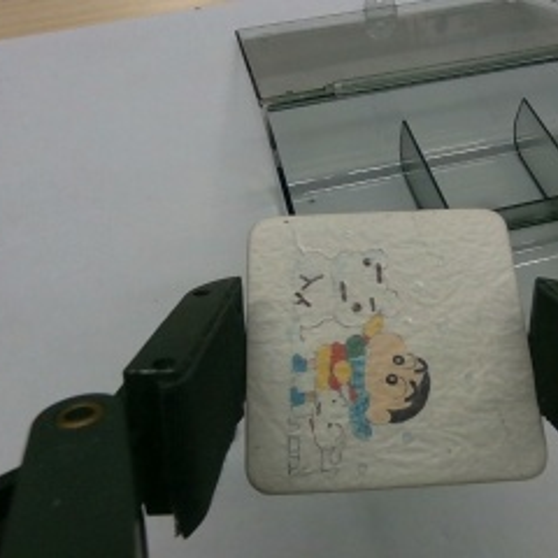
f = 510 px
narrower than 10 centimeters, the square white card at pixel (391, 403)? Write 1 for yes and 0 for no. 1
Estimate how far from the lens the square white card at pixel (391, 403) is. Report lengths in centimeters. 8.6 centimeters, roughly.
